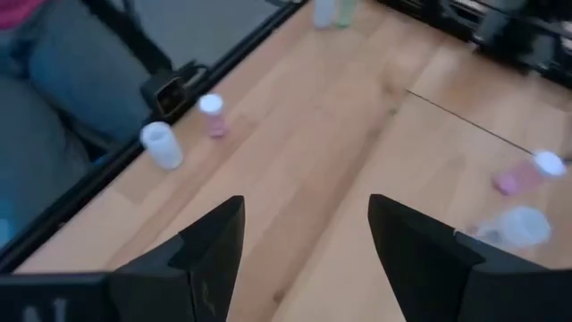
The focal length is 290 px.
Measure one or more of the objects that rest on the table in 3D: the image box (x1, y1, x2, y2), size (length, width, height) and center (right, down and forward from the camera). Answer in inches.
white plastic cup: [139, 122, 183, 170], [1.3, 1.2, 2.5], [-5.7, -0.6, 13.4] in
pink vial with white cap: [198, 94, 227, 138], [1.1, 0.9, 2.5], [-3.6, -2.1, 14.4] in

